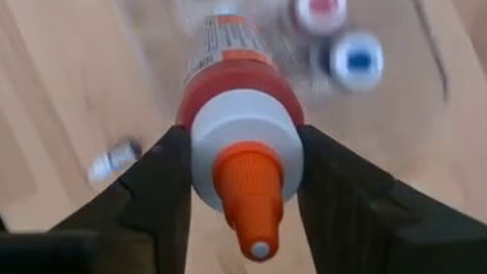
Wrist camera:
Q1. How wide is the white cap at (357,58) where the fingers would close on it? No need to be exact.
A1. 3cm

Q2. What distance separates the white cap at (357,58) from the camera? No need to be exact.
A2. 23cm

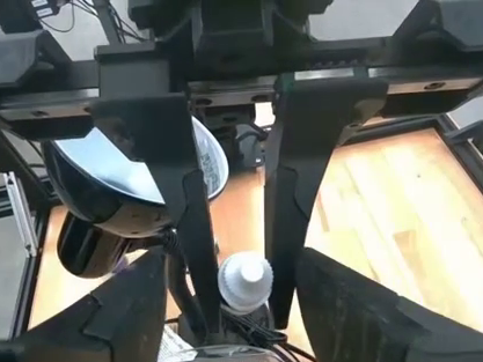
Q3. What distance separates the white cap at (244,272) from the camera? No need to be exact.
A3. 11cm

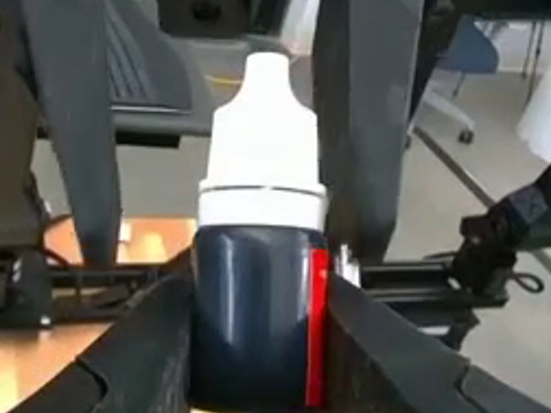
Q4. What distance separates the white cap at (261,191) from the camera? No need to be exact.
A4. 10cm

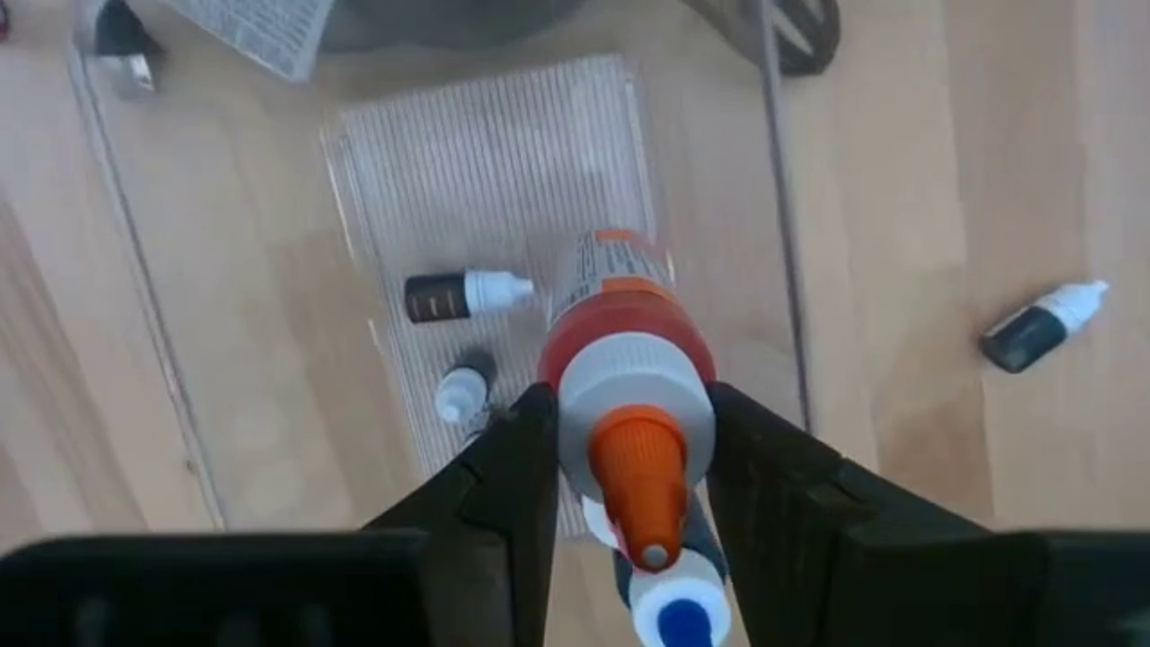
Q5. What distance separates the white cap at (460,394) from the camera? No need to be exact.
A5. 21cm

